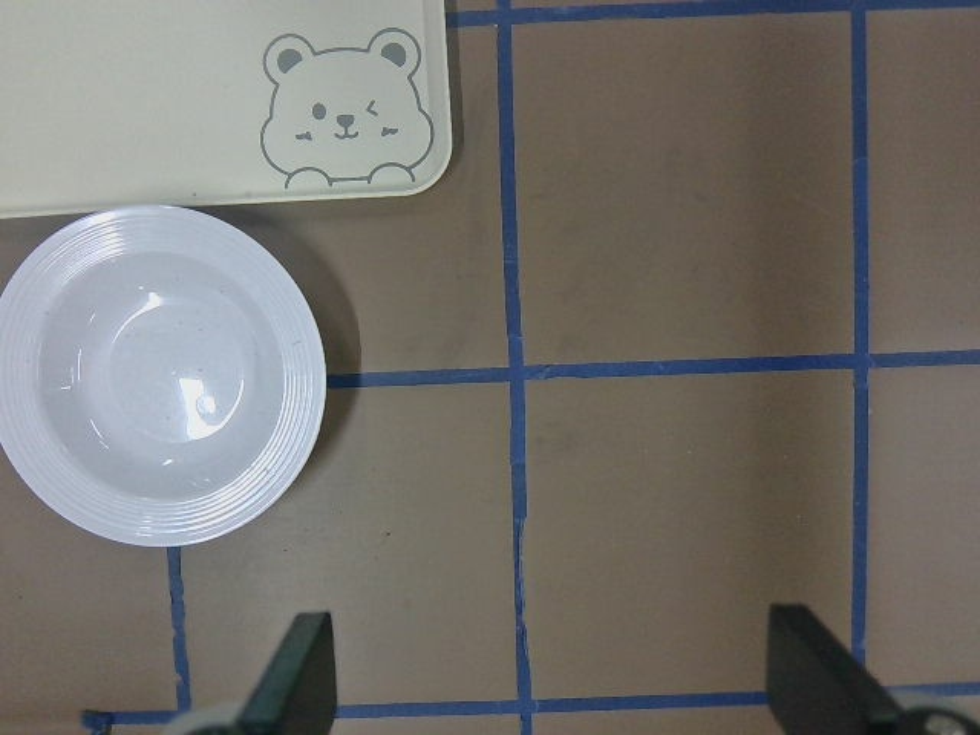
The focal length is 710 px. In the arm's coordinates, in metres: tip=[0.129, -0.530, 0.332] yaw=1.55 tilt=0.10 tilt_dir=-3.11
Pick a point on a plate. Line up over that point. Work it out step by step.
Plate: pixel (164, 368)
Where the gripper would land: (515, 445)
Gap right in the image ≈ -0.240 m
Gap up in the image ≈ 0.059 m
Image right, in the arm's axes = (cos(yaw), sin(yaw)) = (cos(1.55), sin(1.55)) = (0.021, 1.000)
Image up, in the arm's axes = (-sin(yaw), cos(yaw)) = (-1.000, 0.021)
Move = gap right · image right + gap up · image up = -0.240 · (0.021, 1.000) + 0.059 · (-1.000, 0.021) = (-0.064, -0.239) m
Goal = tip + move = (0.129, -0.530) + (-0.064, -0.239) = (0.065, -0.769) m
Distance to move = √((-0.064)² + (-0.239)²) = 0.247 m
Already lined up (within 0.02 m)? 0.247 ≥ 0.02, so no
